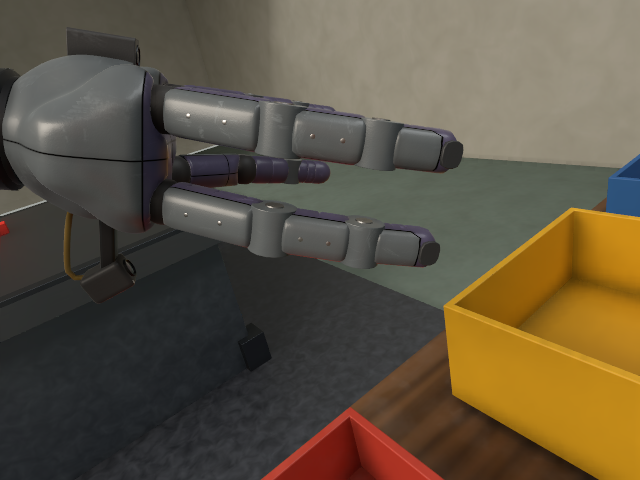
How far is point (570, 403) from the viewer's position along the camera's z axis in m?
0.460

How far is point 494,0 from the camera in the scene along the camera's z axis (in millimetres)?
3614

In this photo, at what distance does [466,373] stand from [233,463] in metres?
1.262

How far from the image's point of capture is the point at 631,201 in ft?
2.789

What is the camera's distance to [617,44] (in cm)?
307.7

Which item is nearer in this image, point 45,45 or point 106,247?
point 106,247

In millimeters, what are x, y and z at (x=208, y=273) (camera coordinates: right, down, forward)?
(-471, 142, 1780)

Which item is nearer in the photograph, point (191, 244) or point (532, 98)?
point (191, 244)

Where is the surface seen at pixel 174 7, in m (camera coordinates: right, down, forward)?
(-2.684, -4.289, 7.766)

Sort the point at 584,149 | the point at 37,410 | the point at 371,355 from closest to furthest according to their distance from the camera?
1. the point at 37,410
2. the point at 371,355
3. the point at 584,149

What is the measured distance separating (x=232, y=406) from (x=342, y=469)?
142.8cm

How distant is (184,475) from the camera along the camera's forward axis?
153.4cm

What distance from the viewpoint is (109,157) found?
0.589 feet

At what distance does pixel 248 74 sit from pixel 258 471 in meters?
6.835

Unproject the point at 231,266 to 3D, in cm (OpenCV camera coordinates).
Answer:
(-64.7, 19.4, 307.6)

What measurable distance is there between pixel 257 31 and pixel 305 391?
20.121 feet

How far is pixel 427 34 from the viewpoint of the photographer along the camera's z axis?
4.242 metres

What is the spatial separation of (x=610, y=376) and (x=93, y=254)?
5.027 feet

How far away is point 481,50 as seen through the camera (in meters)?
3.879

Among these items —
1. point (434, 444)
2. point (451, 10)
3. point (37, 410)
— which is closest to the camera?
point (434, 444)

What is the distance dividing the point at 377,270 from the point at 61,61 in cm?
257.5

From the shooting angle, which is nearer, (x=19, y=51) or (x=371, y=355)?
(x=371, y=355)

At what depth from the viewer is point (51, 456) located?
5.084ft
